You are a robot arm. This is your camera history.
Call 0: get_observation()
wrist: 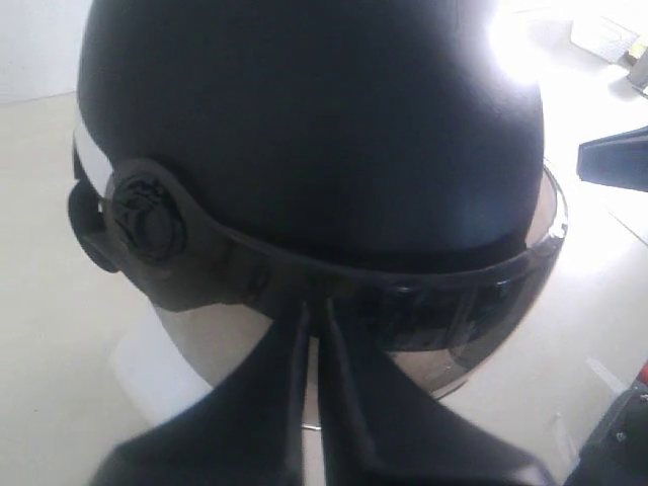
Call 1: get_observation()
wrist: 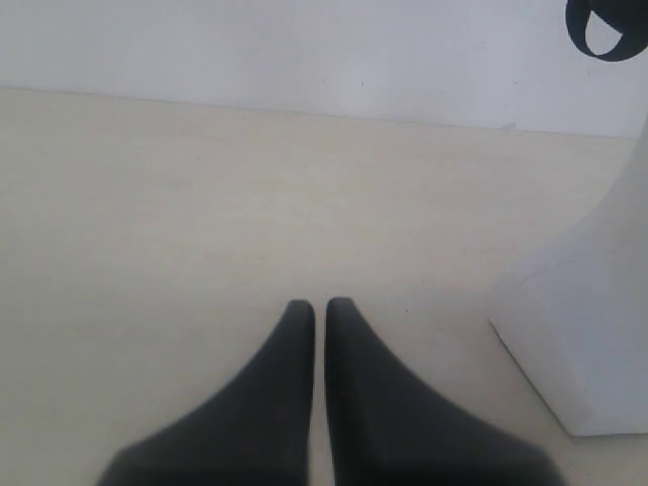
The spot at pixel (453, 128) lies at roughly 0.623 metres from the camera.
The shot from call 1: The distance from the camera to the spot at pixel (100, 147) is 0.460 metres.
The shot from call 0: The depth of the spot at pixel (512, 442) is 0.477 metres.
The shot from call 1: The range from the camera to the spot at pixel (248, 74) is 0.603 metres.
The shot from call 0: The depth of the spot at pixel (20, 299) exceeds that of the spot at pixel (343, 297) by 0.318 metres.
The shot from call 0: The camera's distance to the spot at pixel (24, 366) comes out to 0.398 metres.
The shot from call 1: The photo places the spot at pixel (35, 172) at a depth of 0.408 metres.
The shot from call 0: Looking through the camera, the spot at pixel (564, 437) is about 0.495 metres away.
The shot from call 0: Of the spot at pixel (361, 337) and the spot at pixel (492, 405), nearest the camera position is the spot at pixel (361, 337).
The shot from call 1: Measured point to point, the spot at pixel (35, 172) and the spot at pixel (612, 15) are 0.414 metres apart.
